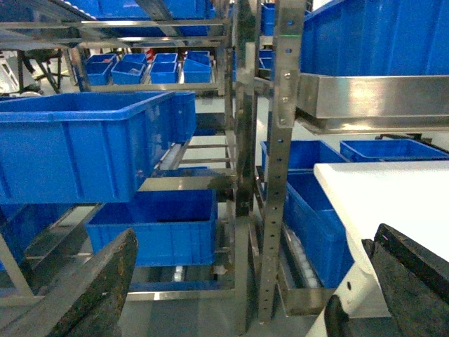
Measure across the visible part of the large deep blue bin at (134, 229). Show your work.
Actual size ≈ 41.1 cm
Edges: (88, 231), (215, 227)
Apparent size = √((215 − 88)² + (231 − 227)²) = 127 px
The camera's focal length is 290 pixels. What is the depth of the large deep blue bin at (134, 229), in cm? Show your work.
Depth = focal length × actual size ÷ apparent size = 290 × 41.1 ÷ 127 = 93.9 cm
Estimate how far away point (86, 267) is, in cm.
7.7
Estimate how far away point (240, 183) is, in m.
0.698
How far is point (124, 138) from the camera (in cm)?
49.1
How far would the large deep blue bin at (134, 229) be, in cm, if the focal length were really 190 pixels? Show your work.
Depth = focal length × actual size ÷ apparent size = 190 × 41.1 ÷ 127 = 61.5 cm
